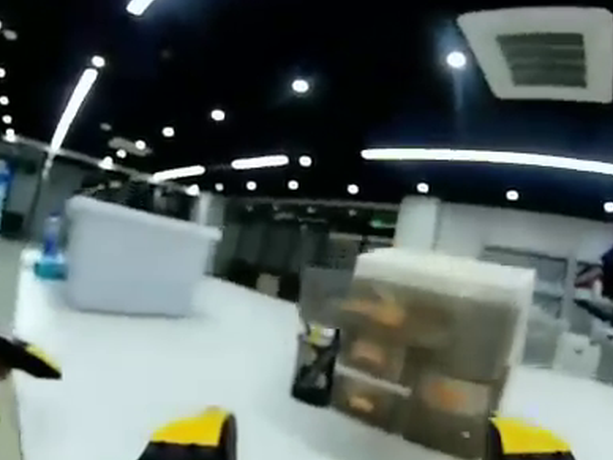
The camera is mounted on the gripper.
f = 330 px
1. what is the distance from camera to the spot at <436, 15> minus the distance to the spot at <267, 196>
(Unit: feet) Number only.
-15.4
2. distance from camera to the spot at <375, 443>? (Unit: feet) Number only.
1.1
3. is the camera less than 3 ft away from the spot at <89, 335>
Yes
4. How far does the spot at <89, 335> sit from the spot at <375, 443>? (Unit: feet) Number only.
1.7
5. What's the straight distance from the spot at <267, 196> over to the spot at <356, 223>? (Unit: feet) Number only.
6.3
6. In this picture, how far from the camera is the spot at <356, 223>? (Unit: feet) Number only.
18.8
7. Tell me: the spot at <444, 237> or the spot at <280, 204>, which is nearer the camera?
spot at <444, 237>
